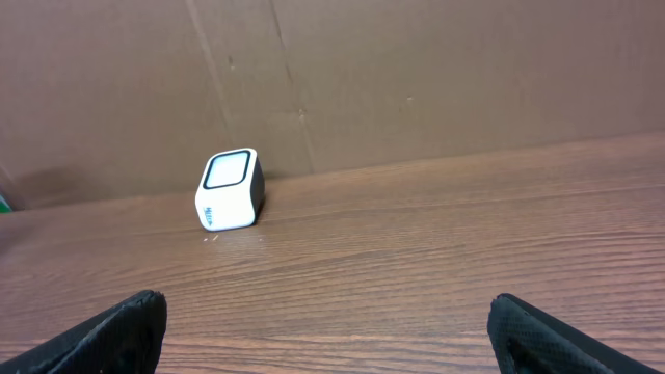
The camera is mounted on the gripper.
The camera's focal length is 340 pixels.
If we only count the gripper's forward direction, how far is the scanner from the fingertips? around 39.1 centimetres
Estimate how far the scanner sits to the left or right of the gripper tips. left 15.3 centimetres
